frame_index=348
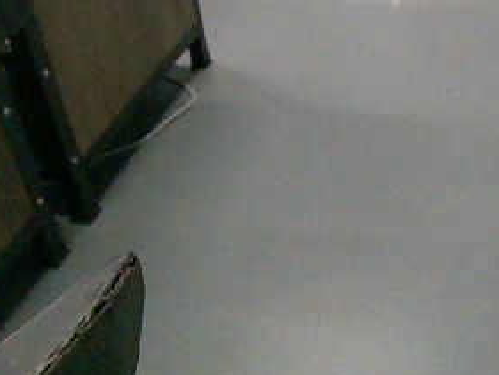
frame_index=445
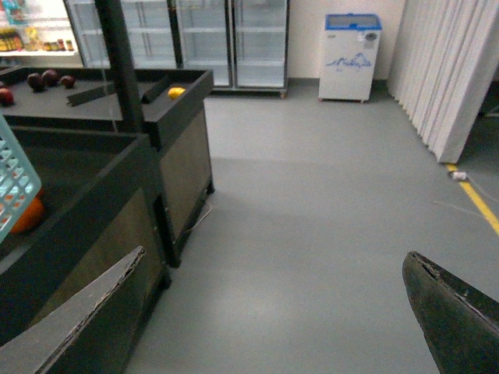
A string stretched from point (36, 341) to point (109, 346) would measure 1.9 cm.
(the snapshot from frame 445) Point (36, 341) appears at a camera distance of 6.2 cm.
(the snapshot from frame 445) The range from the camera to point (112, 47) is 81.6 cm.
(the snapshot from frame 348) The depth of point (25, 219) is 123.9 cm.
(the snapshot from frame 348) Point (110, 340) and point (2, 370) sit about 1.5 cm from each other.
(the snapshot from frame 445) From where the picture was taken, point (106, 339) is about 7.6 cm away.
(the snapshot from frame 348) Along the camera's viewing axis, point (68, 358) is 8.5 cm out.
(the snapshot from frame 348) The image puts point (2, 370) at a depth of 8.1 cm.
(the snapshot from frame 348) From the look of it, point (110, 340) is 9.4 cm from the camera.
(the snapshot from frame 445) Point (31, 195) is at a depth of 53.1 cm.
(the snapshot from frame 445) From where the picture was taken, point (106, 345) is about 7.6 cm away.
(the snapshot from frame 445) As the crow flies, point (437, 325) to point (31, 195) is 62.0 cm.
